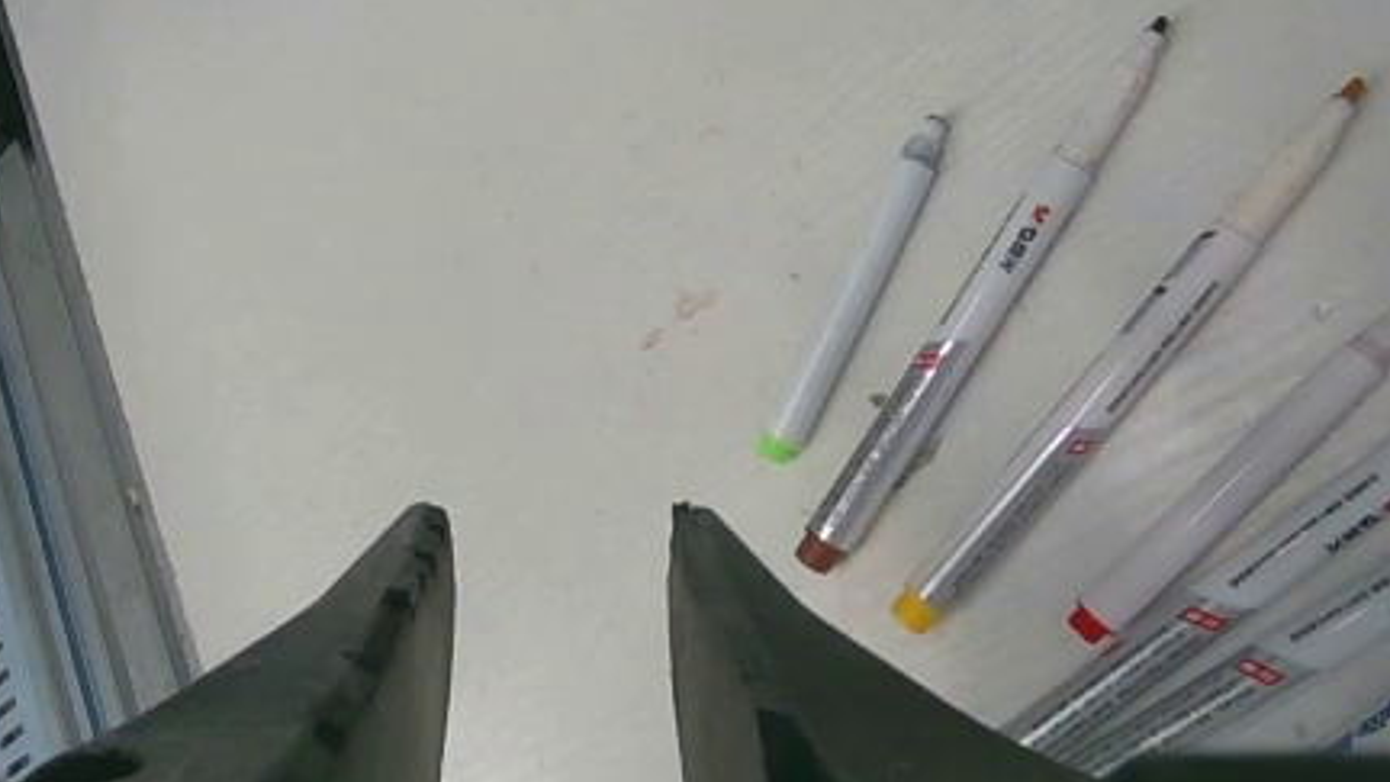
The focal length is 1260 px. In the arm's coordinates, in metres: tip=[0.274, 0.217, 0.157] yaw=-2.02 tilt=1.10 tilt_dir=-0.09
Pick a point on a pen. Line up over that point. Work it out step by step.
Pen: at (902, 439)
Spot straight below the gripper: (940, 530)
Gap right in the image ≈ -0.006 m
Gap up in the image ≈ 0.019 m
Image right, in the arm's axes = (cos(yaw), sin(yaw)) = (cos(-2.02), sin(-2.02)) = (-0.434, -0.901)
Image up, in the arm's axes = (-sin(yaw), cos(yaw)) = (0.901, -0.434)
Move = gap right * image right + gap up * image up = -0.006 * (-0.434, -0.901) + 0.019 * (0.901, -0.434) = (0.020, -0.003) m
Target = tip + move = (0.274, 0.217) + (0.020, -0.003) = (0.294, 0.214) m
Length of the move = sqrt(0.020^2 + (-0.003)^2) = 0.02022 m
Lined up before the move (within 0.02 m)? 0.02022 >= 0.02, so no
